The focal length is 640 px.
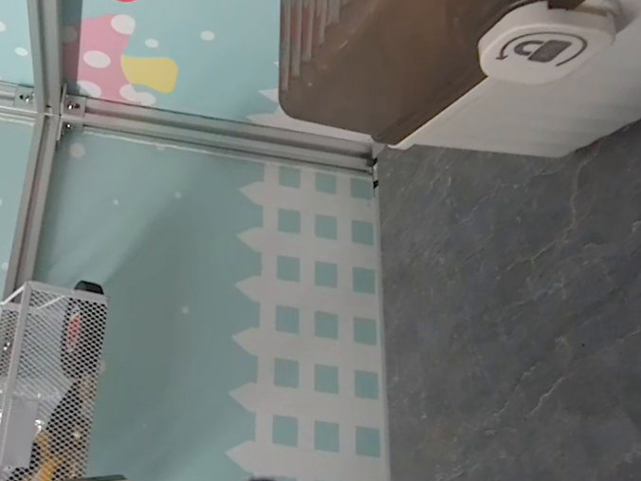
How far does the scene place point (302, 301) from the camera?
2.732 ft

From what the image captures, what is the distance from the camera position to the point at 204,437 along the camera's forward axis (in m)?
0.741

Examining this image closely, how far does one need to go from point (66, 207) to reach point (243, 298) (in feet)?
0.806

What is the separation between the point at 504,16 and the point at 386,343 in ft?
1.556

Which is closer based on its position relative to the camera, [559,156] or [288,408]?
[559,156]

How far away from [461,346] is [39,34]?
0.489 m

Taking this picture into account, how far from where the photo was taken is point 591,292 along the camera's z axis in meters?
0.496

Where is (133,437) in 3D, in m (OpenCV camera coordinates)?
(-0.214, 0.208, 0.710)

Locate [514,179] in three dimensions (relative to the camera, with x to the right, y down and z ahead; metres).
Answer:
(0.151, -0.050, 0.587)

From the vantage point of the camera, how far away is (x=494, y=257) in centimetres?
59.7

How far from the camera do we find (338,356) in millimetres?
830

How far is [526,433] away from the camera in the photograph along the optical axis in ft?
1.772

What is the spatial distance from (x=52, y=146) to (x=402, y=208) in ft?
1.384

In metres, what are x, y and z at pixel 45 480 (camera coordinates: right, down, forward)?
(-0.241, 0.197, 0.533)

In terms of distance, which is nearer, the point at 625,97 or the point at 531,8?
the point at 531,8

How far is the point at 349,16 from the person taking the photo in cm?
35.6

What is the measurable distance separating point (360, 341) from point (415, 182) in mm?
212

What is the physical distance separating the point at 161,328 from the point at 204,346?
2.17 inches

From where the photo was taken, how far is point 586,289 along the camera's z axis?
0.501 metres

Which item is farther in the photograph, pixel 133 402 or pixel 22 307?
pixel 133 402

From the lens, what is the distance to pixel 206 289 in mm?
789

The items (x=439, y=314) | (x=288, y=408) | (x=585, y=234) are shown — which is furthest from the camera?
(x=288, y=408)

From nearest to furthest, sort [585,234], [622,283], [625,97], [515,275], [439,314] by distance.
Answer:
[625,97] → [622,283] → [585,234] → [515,275] → [439,314]
